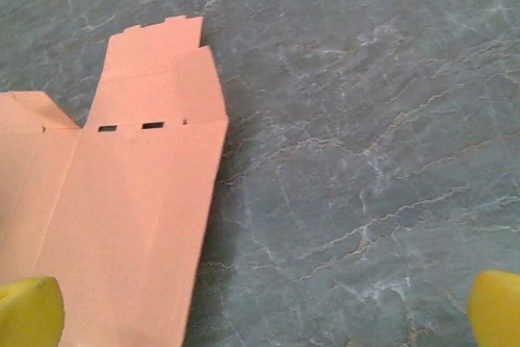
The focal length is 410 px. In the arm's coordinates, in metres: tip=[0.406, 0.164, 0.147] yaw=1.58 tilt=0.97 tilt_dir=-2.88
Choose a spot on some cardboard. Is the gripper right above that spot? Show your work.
Cardboard: pixel (97, 206)
Where the gripper would land: (353, 318)
Gap right in the image ≈ -0.162 m
Gap up in the image ≈ 0.071 m
Image right, in the arm's axes = (cos(yaw), sin(yaw)) = (cos(1.58), sin(1.58)) = (-0.009, 1.000)
Image up, in the arm's axes = (-sin(yaw), cos(yaw)) = (-1.000, -0.009)
Move = gap right × image right + gap up × image up = -0.162 × (-0.009, 1.000) + 0.071 × (-1.000, -0.009) = (-0.070, -0.163) m
New position = tip + move = (0.406, 0.164) + (-0.070, -0.163) = (0.336, 0.001) m
Length of the move = √((-0.070)² + (-0.163)²) = 0.177 m
Lined up (within 0.02 m)? 0.177 ≥ 0.02, so no
